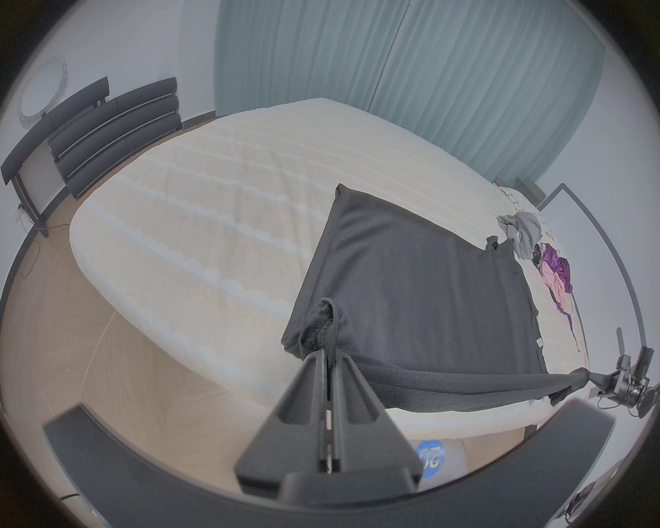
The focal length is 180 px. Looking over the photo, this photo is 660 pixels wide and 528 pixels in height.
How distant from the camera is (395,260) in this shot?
25.2 cm

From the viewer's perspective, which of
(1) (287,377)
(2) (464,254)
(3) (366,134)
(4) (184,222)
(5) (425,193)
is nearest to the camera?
(1) (287,377)

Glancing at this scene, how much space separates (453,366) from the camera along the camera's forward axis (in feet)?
0.594

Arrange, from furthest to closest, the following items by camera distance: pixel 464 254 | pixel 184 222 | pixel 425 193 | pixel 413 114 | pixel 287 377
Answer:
1. pixel 413 114
2. pixel 425 193
3. pixel 464 254
4. pixel 184 222
5. pixel 287 377

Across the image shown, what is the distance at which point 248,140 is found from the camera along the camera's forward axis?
0.359 meters

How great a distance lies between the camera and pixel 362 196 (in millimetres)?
307

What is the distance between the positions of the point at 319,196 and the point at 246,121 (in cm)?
42.8

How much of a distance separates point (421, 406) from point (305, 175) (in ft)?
1.292

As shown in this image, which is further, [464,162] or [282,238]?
[464,162]

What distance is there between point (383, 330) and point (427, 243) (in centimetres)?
19.0

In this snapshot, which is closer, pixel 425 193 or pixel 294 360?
pixel 294 360

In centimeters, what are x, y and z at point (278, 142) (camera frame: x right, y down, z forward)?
(-12.4, -29.9, 37.9)

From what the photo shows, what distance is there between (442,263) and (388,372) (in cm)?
21.7

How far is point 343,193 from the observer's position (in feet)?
0.969

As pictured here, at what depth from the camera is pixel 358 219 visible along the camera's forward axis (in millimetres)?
278

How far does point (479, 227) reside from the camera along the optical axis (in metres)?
0.422

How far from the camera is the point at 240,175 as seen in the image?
0.904ft

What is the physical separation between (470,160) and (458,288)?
1687 millimetres

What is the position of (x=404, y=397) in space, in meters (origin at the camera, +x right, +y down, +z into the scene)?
(0.079, 0.139, 0.150)

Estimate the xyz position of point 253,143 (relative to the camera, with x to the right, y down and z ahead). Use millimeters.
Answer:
(-178, -286, 354)

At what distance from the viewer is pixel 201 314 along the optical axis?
0.510 ft

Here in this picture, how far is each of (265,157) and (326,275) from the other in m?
0.290

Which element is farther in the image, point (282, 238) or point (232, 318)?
point (282, 238)
